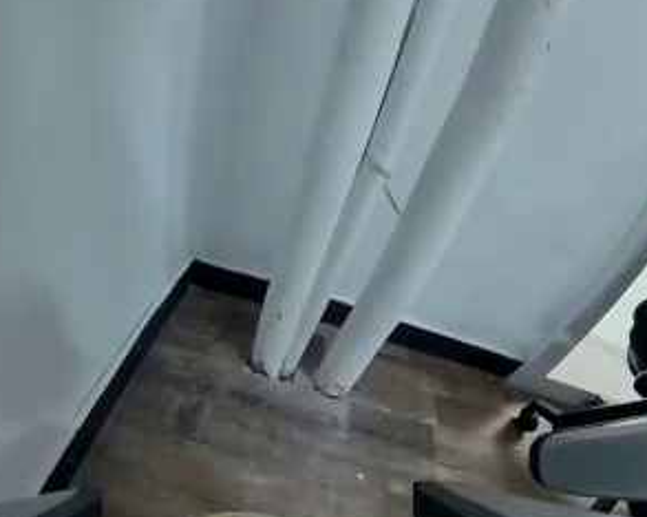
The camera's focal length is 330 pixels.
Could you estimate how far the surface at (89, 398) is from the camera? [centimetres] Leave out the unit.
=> 42.1
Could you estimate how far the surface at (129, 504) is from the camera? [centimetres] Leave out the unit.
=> 38.0
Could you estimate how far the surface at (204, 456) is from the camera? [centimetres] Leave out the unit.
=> 49.8
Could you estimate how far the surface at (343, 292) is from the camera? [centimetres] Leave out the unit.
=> 83.2
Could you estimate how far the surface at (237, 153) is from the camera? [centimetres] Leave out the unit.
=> 68.2
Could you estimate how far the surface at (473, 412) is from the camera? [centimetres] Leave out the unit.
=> 79.8
